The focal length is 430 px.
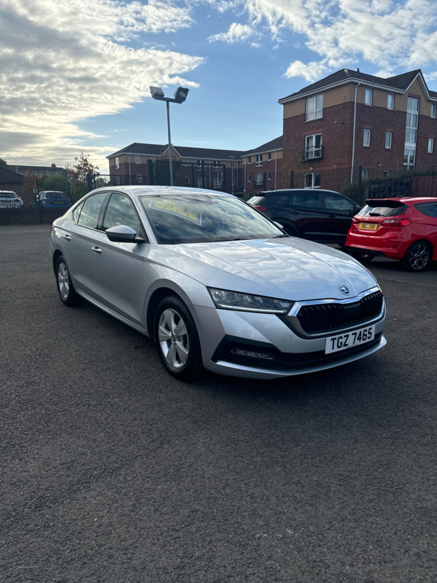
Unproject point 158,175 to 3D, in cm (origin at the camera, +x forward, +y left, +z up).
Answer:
(2102, 292, 566)

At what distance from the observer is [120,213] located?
448 cm

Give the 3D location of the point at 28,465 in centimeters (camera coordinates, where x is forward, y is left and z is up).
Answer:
(243, 108, -98)

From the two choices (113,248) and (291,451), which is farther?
(113,248)

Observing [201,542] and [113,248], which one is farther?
[113,248]

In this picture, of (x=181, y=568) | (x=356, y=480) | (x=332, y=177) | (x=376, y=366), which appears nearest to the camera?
(x=181, y=568)

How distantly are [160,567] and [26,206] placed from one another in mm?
24172

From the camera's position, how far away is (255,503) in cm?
213

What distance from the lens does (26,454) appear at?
2533mm

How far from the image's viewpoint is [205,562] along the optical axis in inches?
70.0

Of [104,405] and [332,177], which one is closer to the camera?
[104,405]

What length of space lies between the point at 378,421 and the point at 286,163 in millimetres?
40528

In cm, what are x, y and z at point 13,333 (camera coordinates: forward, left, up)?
(479, 228, -46)

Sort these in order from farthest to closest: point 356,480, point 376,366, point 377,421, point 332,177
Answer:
1. point 332,177
2. point 376,366
3. point 377,421
4. point 356,480

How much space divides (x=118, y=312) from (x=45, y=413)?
4.74 feet

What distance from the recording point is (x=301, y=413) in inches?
119

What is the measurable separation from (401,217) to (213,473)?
7572 mm

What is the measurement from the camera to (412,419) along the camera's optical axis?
2.93 metres

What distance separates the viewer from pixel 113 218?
458 cm

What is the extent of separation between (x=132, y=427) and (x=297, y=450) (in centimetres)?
108

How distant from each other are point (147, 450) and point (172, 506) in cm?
52

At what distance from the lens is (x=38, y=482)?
229cm

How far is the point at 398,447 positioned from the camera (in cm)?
261
